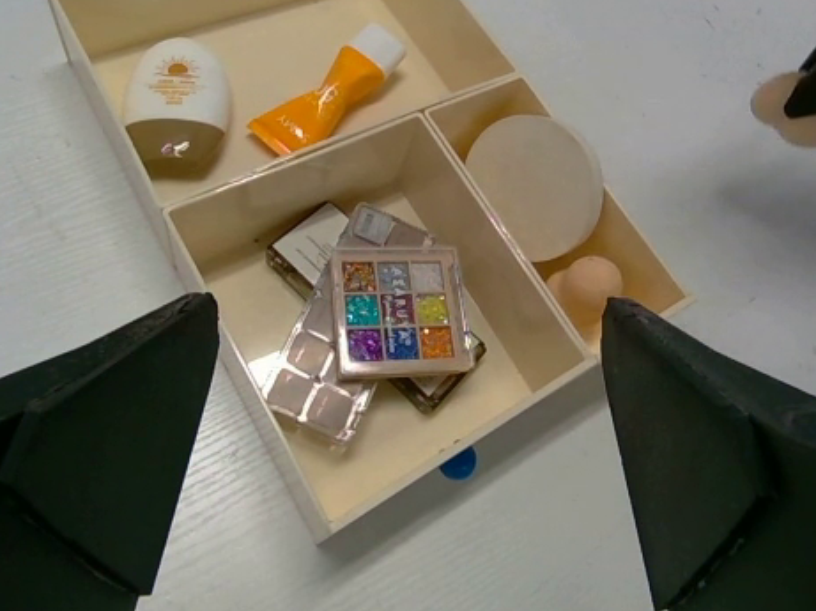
Find the true width of the cream bottle near column 179, row 96.
Around 59 mm across.
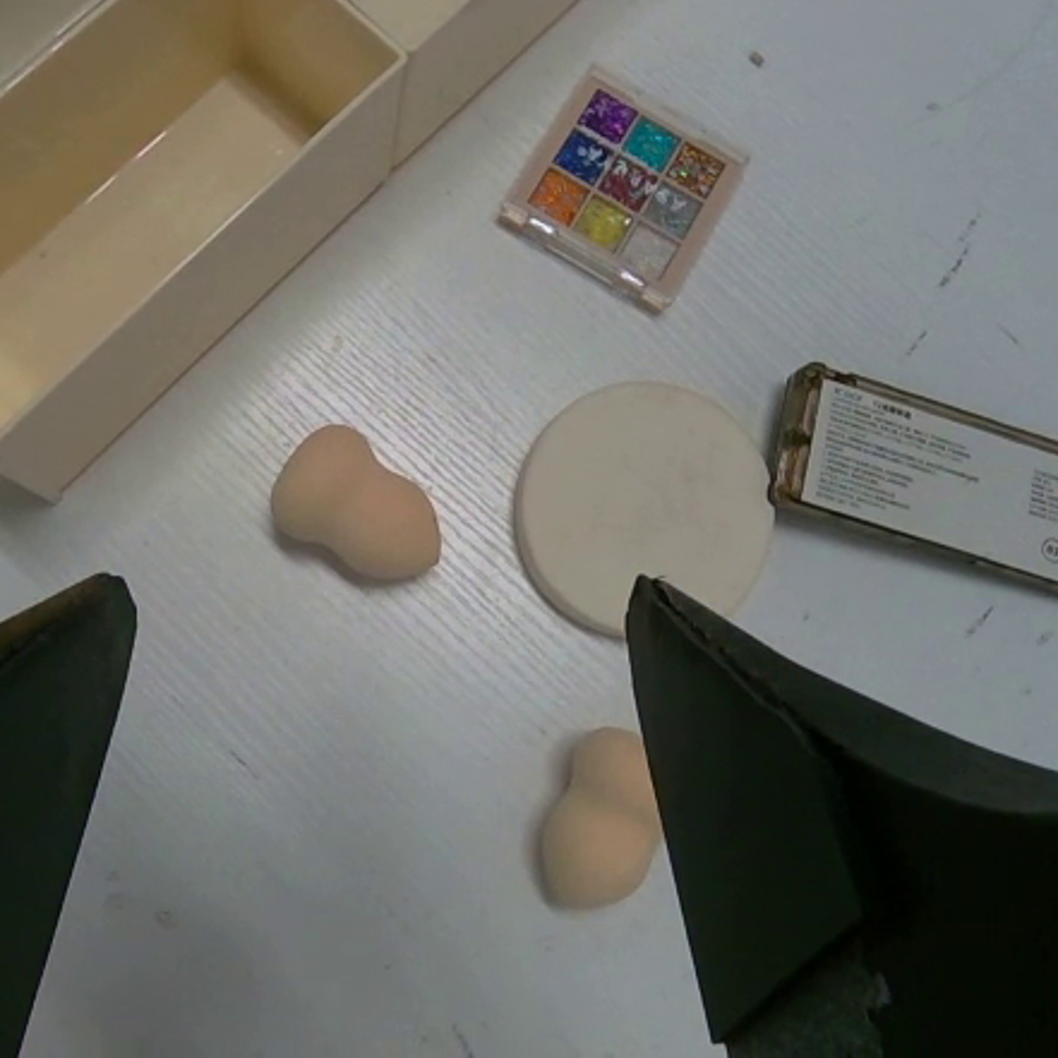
Find the true width of the multicolour square palette near column 622, row 193.
Around 69 mm across.
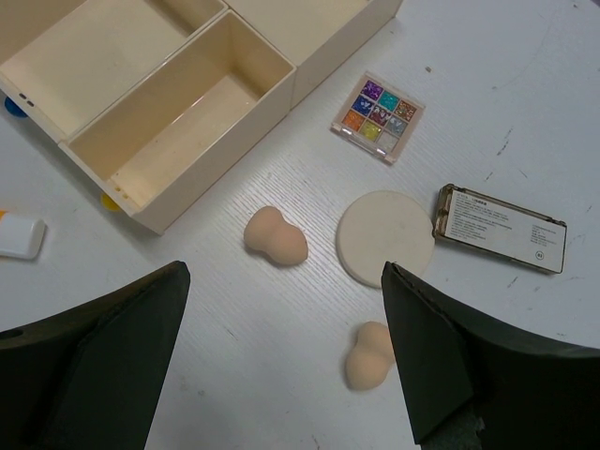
Find the true width of the multicolour palette near column 378, row 119.
Around 69 mm across.
